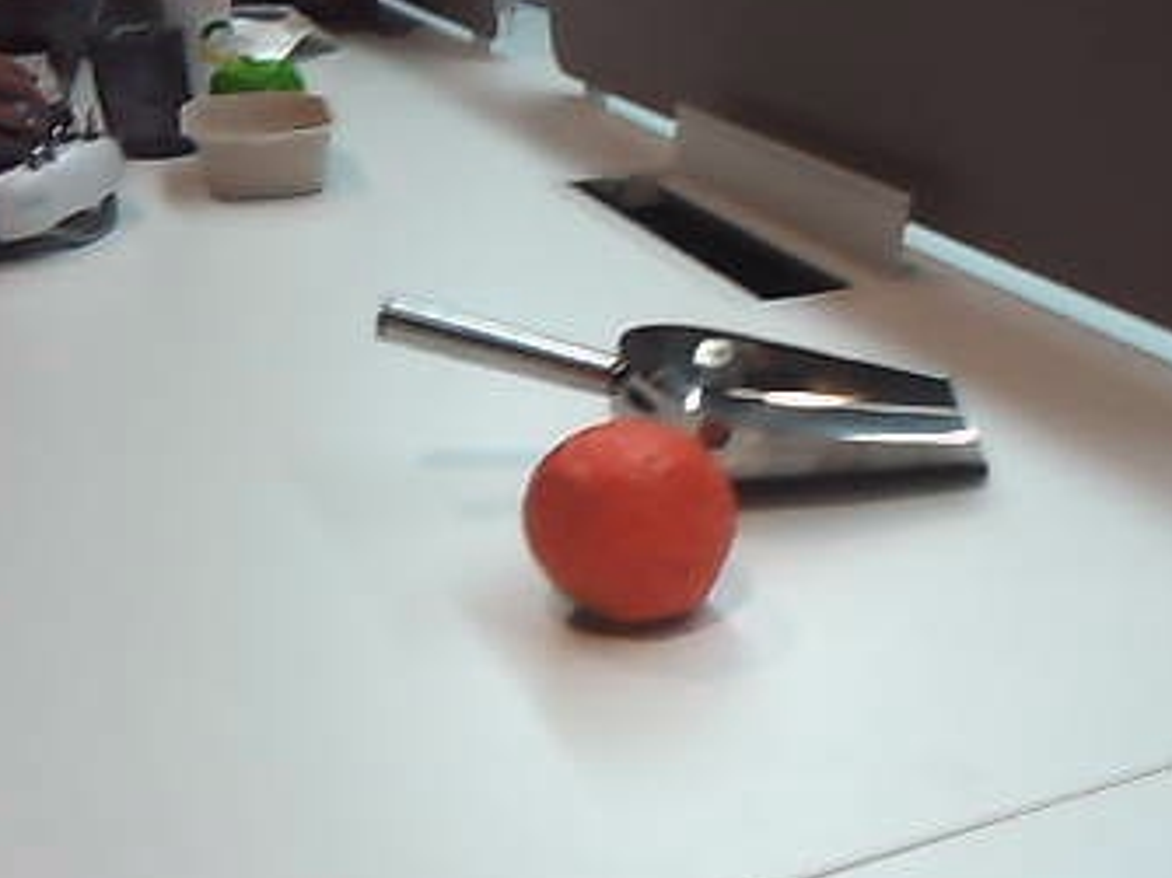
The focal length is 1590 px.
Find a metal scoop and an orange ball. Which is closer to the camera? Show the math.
Metal scoop: at (785, 411), depth ≈ 65.8 cm
Orange ball: at (631, 505), depth ≈ 53.5 cm
Compare the depths: 53.5 < 65.8
Answer: orange ball
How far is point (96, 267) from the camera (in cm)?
101.2
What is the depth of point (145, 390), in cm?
80.4
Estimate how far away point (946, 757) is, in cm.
49.1
